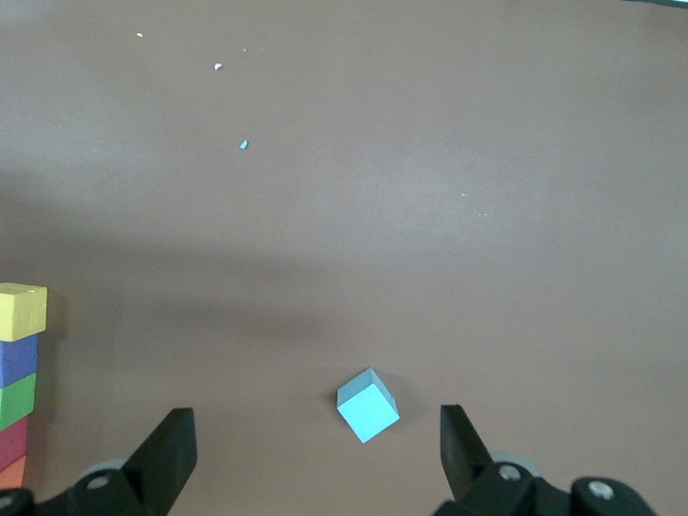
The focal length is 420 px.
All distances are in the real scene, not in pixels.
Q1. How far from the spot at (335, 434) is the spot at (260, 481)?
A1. About 13.1 centimeters.

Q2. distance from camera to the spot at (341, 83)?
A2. About 55.4 centimeters.

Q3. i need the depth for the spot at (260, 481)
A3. About 60.0 centimeters.

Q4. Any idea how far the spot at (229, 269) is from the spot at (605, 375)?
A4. About 54.9 centimeters.

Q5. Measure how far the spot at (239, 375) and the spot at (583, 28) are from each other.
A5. About 66.3 centimeters.

